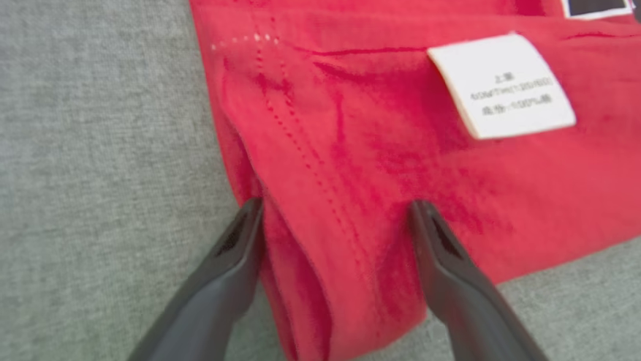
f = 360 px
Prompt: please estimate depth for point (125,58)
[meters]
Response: Approx. 0.091 meters.

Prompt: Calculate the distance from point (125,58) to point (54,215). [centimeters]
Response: Approx. 4.2 centimeters.

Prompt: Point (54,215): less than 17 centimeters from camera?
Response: Yes.

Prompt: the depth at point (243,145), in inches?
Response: Approx. 3.6 inches.

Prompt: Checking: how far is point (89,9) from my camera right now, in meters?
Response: Approx. 0.091 meters.

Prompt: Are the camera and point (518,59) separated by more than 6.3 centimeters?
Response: Yes.

